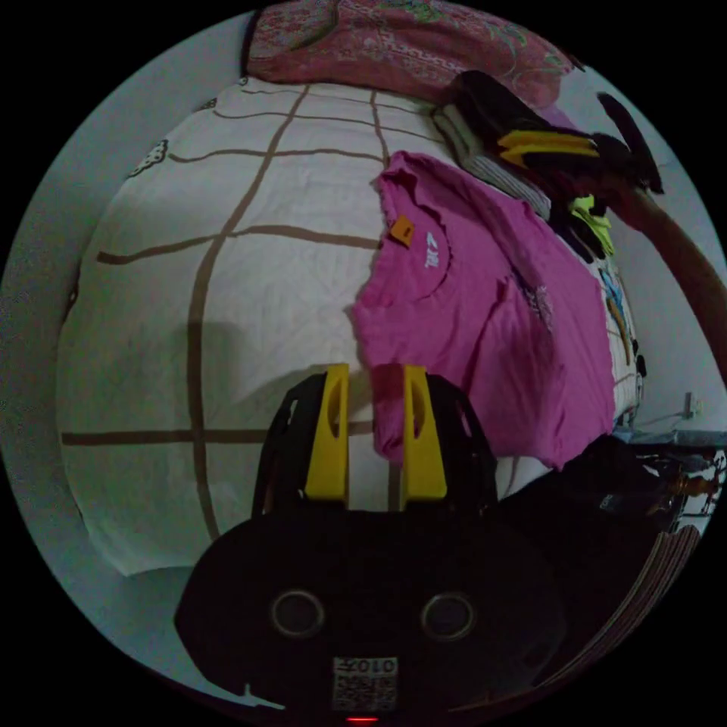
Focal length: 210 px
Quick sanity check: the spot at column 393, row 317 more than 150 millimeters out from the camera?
Yes
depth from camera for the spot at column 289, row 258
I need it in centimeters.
The depth is 18.1 centimeters.
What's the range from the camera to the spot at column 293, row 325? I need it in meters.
Around 0.181 meters.
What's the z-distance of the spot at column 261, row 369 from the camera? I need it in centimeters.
17.2 centimeters or so.
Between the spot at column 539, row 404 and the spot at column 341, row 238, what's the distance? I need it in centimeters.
35.1 centimeters or so.
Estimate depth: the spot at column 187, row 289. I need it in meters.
Approximately 0.143 meters.
